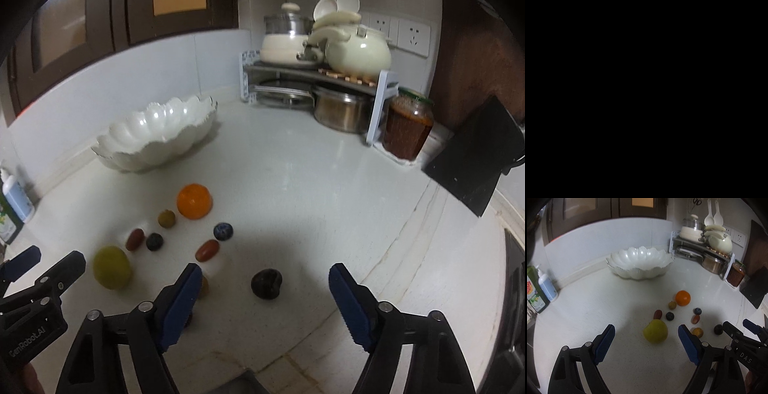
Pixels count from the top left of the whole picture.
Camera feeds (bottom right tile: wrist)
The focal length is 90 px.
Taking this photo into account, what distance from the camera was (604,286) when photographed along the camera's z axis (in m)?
0.317

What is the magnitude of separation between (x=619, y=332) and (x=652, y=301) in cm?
12.6

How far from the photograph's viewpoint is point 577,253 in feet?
0.993

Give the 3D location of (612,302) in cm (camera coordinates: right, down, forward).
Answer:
(-10.1, 0.6, 26.2)

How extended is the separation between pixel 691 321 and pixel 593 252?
1.609 feet

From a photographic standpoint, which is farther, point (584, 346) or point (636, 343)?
point (636, 343)

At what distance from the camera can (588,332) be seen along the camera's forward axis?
0.189 meters

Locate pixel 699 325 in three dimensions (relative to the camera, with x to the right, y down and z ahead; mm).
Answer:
(137, 65, 207)

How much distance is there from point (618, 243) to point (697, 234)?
0.443 metres

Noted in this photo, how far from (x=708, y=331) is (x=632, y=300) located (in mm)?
232

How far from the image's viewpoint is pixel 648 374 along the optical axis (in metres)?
0.135

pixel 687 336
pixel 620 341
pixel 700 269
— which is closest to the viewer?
pixel 687 336

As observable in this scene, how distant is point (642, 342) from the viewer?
0.182 m

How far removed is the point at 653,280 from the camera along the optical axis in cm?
33.9

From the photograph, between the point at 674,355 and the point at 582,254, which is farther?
the point at 582,254

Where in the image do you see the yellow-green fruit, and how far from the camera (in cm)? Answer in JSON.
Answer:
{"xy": [655, 331], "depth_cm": 15.9}

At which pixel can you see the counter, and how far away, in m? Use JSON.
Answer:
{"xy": [587, 311], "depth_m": 0.236}

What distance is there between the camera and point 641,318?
0.225 meters

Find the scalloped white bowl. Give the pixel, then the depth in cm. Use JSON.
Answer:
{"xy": [640, 264], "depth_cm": 42.3}

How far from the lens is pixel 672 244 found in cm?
50.9
